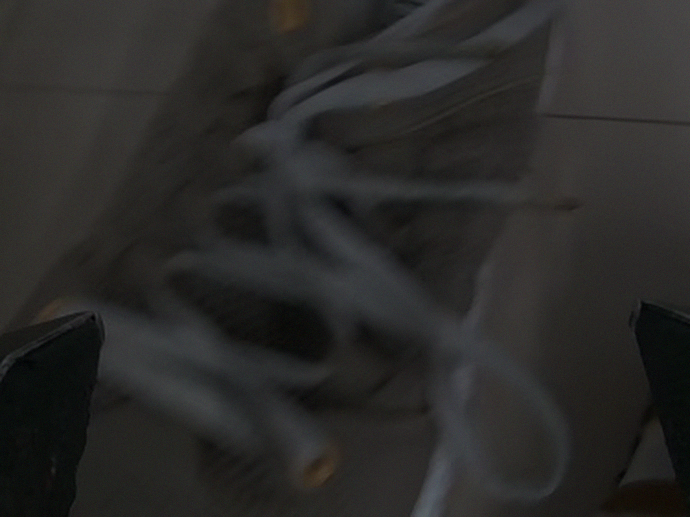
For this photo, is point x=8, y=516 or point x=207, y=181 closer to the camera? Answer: point x=8, y=516
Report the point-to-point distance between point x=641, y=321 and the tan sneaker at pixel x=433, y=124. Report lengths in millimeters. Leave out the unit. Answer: 57
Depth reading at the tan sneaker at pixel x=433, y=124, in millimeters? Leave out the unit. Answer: 142
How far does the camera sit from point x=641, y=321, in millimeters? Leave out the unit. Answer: 105
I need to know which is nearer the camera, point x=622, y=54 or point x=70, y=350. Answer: point x=70, y=350
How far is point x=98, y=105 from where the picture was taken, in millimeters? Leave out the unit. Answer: 233
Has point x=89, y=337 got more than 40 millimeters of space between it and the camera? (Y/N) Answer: Y
